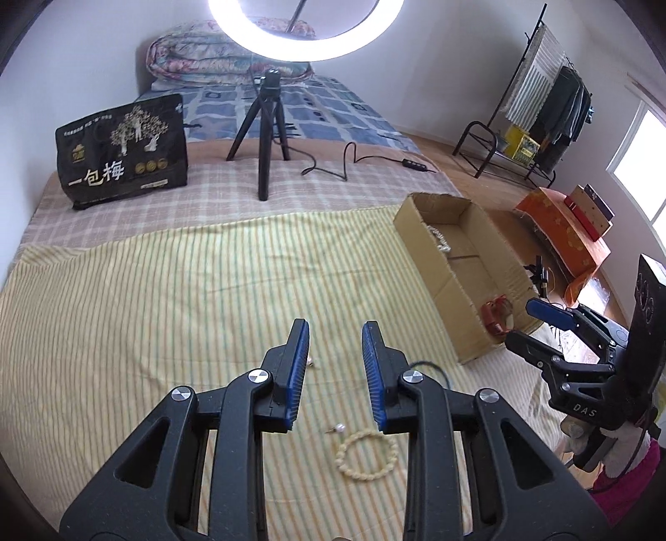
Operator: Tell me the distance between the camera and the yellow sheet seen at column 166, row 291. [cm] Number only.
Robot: 23.4
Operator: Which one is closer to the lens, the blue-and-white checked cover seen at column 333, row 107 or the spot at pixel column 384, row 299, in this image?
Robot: spot at pixel column 384, row 299
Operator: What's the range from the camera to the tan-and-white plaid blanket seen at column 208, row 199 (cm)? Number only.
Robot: 33.7
